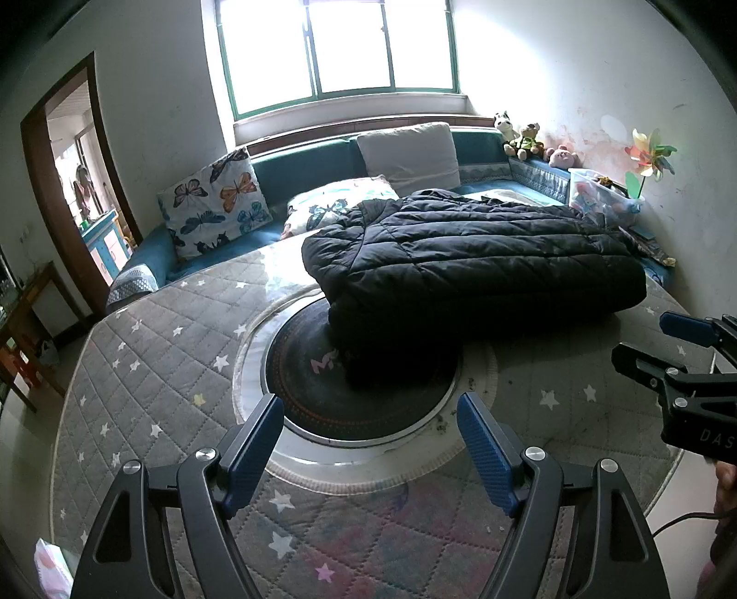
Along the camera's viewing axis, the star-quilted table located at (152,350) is 16.3 inches out.
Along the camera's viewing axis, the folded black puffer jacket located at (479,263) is 11.8 inches out.
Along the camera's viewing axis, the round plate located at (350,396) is 12.4 inches out.
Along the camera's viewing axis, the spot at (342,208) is 56.8 inches out.
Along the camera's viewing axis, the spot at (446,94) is 80.8 inches out.
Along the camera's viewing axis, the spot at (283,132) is 78.5 inches out.
